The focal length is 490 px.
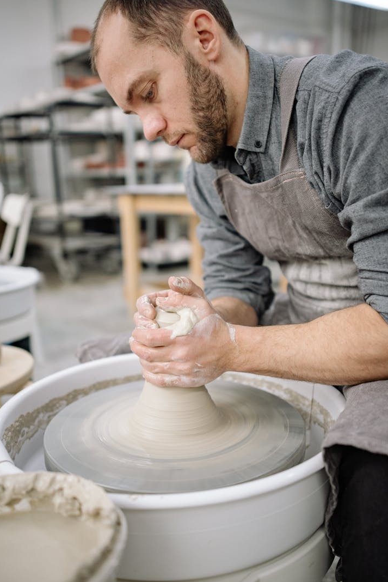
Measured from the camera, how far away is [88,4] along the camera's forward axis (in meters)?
6.43

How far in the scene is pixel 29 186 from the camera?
6.51 metres

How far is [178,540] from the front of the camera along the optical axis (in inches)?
27.1

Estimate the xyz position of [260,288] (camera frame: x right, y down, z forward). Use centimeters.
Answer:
(19, -1, 137)

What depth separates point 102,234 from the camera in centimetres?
544

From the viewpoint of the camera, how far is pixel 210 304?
940 mm

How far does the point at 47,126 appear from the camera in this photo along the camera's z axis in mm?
6113

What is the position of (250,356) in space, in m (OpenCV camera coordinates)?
(0.10, 0.12, 0.91)

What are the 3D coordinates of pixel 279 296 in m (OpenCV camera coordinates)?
(0.26, 0.02, 1.49)

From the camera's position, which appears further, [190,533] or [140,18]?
[140,18]

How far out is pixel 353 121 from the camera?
2.81 feet

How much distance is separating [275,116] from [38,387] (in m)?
0.76

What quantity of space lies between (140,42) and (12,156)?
5.96 m

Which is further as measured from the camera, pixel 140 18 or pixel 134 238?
pixel 134 238

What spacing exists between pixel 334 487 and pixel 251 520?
0.15 m

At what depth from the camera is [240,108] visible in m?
1.05

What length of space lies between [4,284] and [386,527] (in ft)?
6.14

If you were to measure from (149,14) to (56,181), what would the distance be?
162 inches

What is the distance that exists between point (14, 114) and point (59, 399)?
15.2 ft

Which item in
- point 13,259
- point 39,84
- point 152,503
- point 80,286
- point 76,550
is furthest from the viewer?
point 39,84

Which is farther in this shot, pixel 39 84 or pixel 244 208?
pixel 39 84

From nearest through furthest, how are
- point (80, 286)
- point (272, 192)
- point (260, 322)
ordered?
point (272, 192), point (260, 322), point (80, 286)

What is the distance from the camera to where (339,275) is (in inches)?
42.1
